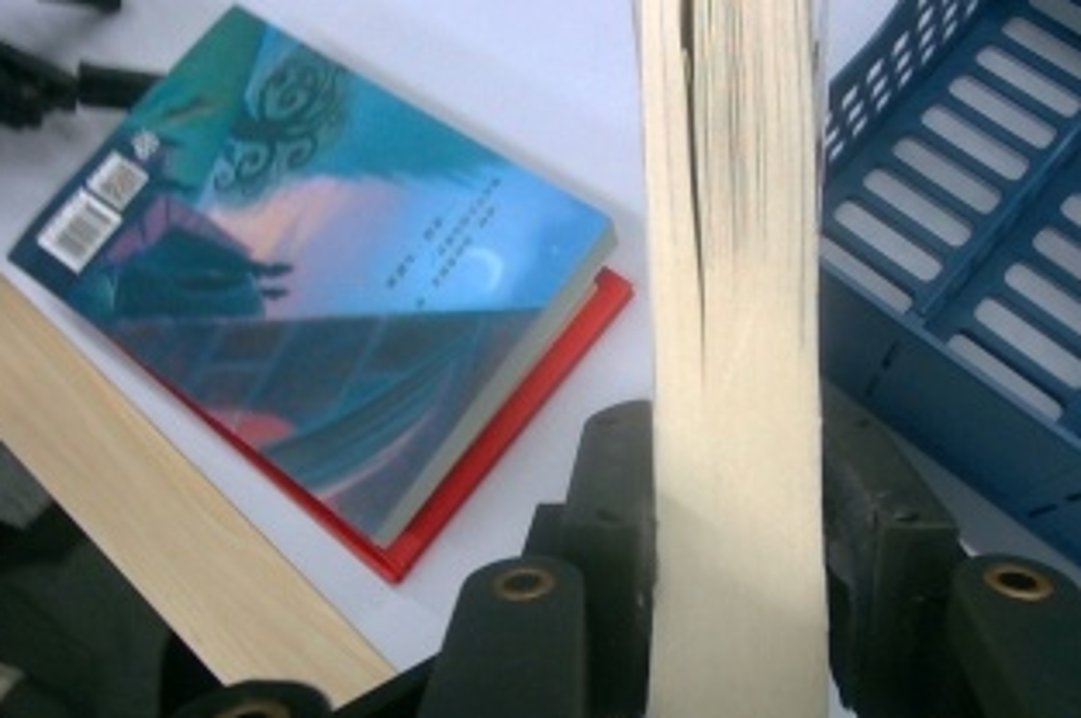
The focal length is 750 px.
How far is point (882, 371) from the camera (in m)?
0.297
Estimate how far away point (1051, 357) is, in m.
0.341
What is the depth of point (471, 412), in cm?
31.7
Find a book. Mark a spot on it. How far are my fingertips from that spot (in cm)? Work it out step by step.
Where the fingertips would meet: at (714, 455), depth: about 11.2 cm
Book: at (336, 270), depth: about 33.4 cm
Ahead = object depth - fingertip depth = 33.4 - 11.2 = 22.2 cm
Right of the fingertips: about -15.1 cm
Down from the fingertips: about -6.9 cm
Distance = sqrt(ahead^2 + right^2 + down^2) = sqrt(22.2^2 + (-15.1)^2 + (-6.9)^2) = 27.7 cm
